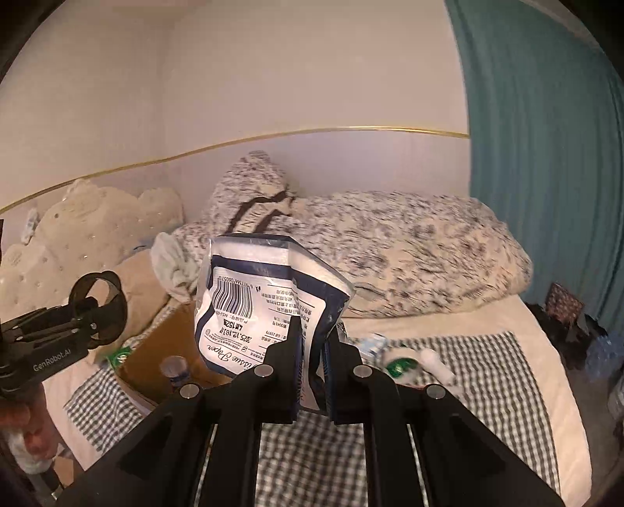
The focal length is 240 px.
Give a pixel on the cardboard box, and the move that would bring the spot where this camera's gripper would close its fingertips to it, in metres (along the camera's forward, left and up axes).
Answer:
(156,351), offset (0.276, 0.327, -0.153)

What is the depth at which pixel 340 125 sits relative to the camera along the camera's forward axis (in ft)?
3.770

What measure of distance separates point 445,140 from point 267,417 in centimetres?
137.2

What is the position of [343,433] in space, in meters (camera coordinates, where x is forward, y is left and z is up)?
(0.344, -0.056, -0.301)

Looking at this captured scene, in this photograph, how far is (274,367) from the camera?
0.082 meters

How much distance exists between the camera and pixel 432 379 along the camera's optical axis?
42.2 cm

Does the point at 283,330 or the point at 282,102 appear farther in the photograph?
the point at 282,102

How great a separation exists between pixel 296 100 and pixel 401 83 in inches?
23.27

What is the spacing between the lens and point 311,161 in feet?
4.170

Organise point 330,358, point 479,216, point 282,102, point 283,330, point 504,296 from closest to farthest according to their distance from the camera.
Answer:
1. point 330,358
2. point 283,330
3. point 504,296
4. point 479,216
5. point 282,102

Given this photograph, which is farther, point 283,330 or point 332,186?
point 332,186

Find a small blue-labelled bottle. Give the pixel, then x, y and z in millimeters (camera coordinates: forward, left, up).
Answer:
[174, 371], at (384, 271, -216)

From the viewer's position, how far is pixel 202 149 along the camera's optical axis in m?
1.431

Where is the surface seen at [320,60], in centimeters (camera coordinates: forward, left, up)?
(100.2, -4.9, 113.5)

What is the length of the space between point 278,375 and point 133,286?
0.847m

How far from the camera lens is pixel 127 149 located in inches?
46.28

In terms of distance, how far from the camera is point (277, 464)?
287 millimetres

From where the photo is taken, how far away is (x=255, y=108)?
122.7 centimetres

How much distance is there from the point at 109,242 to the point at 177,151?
0.873 meters
